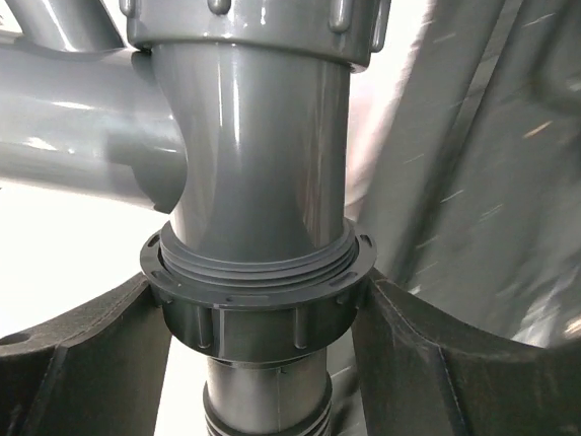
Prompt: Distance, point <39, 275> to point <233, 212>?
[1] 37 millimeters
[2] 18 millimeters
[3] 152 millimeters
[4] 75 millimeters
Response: 3

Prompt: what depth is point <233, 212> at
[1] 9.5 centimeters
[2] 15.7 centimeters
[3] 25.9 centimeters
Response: 1

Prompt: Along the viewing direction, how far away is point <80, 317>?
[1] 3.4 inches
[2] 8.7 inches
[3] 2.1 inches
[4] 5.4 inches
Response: 1

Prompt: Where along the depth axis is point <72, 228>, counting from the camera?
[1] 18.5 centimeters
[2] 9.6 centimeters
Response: 1

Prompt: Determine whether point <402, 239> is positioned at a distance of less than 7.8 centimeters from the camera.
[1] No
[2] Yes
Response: 1

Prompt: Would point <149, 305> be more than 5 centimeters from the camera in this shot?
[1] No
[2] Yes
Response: 2

